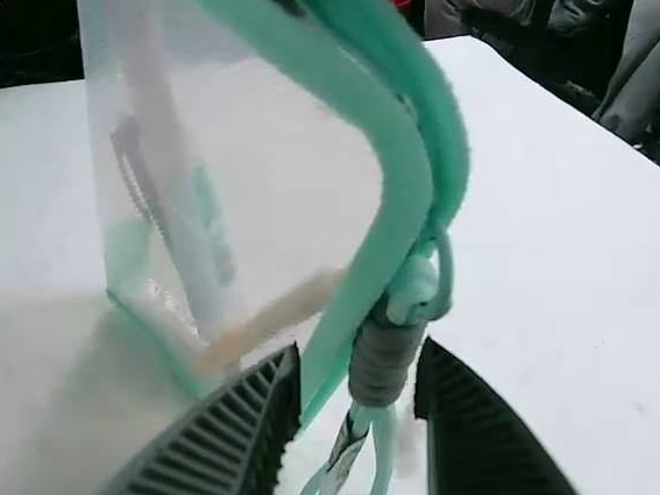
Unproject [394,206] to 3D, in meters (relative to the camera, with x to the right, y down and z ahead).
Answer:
(0.012, -0.008, 0.103)

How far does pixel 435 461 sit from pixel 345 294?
0.04m

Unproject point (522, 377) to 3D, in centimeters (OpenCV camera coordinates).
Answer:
(10.6, 7.2, 29.4)

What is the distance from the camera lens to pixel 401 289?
10.9cm

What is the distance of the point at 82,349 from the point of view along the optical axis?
0.25 metres

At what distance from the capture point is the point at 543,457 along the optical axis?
89 mm

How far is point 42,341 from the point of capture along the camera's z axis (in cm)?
24.3

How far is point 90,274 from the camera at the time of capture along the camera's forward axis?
27.5 centimetres

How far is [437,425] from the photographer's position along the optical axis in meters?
0.10

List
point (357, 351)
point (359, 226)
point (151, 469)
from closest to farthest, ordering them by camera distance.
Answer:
point (151, 469) < point (357, 351) < point (359, 226)

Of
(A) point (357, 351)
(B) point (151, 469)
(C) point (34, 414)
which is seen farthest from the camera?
(C) point (34, 414)

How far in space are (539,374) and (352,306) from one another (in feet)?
0.73

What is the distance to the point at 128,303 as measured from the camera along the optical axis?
0.27 m

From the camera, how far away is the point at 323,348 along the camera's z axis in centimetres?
12.5

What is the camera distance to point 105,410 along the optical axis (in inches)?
9.10

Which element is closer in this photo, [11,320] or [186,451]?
[186,451]

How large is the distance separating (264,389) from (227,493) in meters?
0.03

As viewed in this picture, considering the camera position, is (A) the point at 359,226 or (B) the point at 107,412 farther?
(A) the point at 359,226

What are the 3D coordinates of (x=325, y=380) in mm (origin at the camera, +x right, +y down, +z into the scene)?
(-1, 33, 130)

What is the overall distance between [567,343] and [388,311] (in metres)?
0.25

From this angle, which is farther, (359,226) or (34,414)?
(359,226)

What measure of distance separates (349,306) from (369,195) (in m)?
0.25
